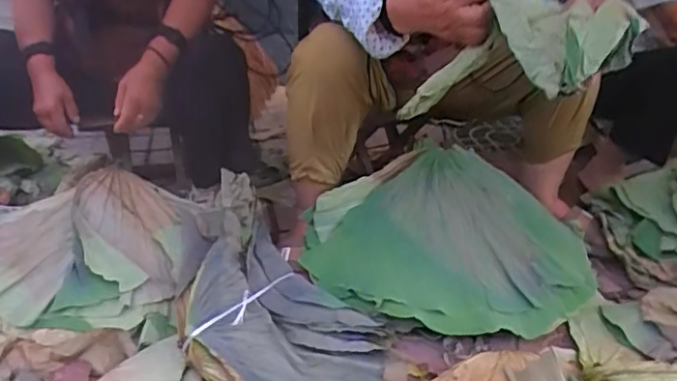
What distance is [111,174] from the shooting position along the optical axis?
119.0 cm

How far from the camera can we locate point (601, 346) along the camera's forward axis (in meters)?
1.041

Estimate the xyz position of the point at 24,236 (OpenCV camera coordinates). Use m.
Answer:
(-0.610, 0.089, 1.151)

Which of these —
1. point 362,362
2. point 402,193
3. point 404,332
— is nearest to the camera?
point 362,362

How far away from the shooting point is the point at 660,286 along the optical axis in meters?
1.134

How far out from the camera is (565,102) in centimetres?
119.6

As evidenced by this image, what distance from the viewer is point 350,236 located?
1.156 m

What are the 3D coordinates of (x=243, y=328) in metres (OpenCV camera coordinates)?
(-0.158, 0.228, 0.980)

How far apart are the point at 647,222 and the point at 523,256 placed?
0.362 m

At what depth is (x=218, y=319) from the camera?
0.975m

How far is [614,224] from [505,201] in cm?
32.4

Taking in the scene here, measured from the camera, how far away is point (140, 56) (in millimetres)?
1160

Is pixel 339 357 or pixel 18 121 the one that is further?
pixel 18 121

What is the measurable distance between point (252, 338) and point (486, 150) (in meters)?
1.199

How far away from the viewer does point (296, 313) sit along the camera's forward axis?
1.011m

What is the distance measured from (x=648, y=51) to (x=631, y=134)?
0.786 feet

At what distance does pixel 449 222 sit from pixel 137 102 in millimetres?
669

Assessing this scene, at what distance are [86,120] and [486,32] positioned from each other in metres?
1.046

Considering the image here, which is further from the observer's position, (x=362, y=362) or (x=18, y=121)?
(x=18, y=121)

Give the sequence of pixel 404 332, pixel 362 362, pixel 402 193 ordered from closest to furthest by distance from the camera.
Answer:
pixel 362 362
pixel 404 332
pixel 402 193

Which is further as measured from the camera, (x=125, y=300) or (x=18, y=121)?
(x=18, y=121)

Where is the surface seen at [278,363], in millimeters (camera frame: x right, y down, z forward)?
(-95, 270, 926)

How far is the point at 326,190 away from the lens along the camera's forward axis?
118.3 centimetres
